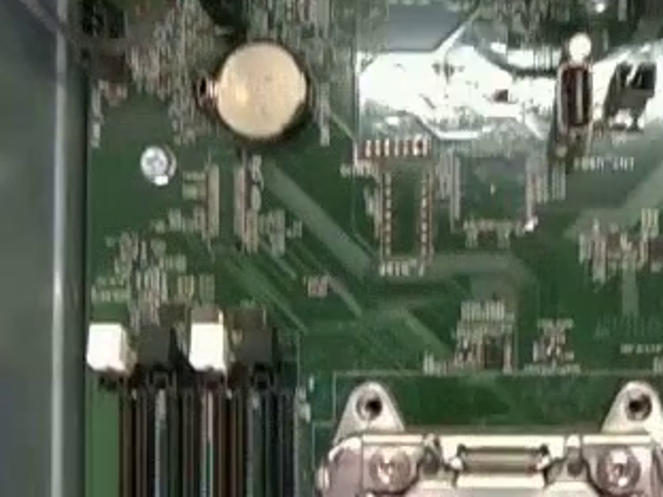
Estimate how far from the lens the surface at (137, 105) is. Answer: 196 millimetres
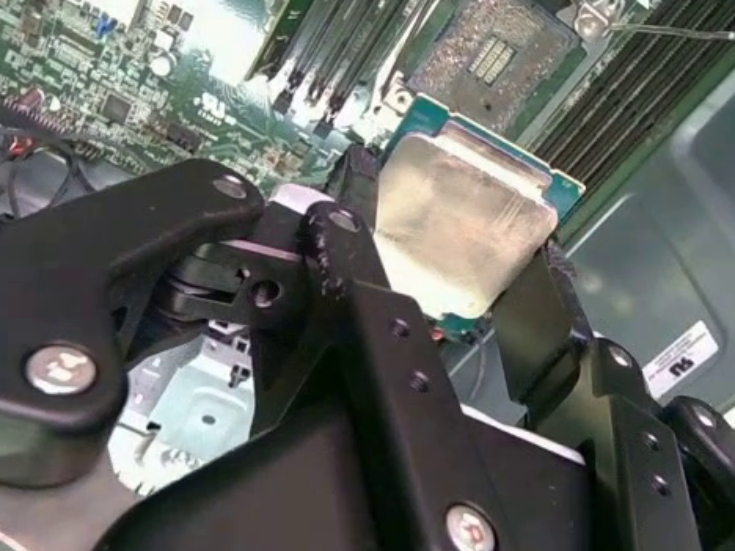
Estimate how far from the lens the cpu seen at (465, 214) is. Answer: 141 millimetres
